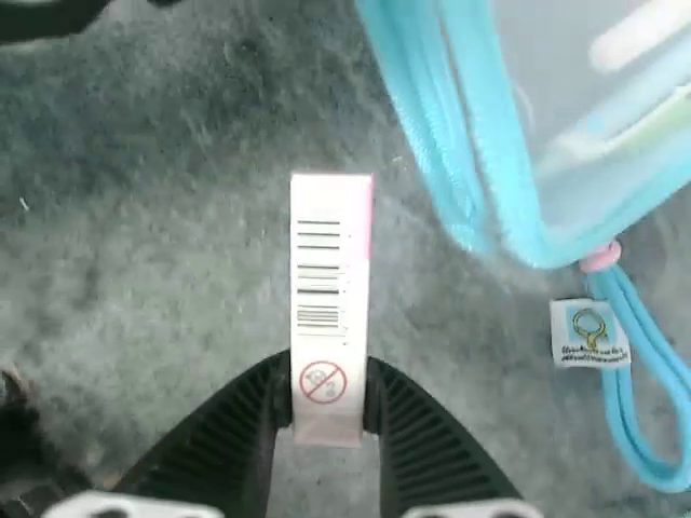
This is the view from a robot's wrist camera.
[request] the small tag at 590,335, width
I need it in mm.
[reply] I'd put it at 31 millimeters.
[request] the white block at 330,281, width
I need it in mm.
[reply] I'd put it at 17 millimeters.
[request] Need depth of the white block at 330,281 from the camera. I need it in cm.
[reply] 10.3 centimeters from the camera.
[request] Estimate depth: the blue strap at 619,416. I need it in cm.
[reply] It's about 21.9 centimeters away.
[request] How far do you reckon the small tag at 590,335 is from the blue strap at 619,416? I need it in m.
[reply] That's roughly 0.044 meters.
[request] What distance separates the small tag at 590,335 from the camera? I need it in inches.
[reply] Somewhere near 8.2 inches.
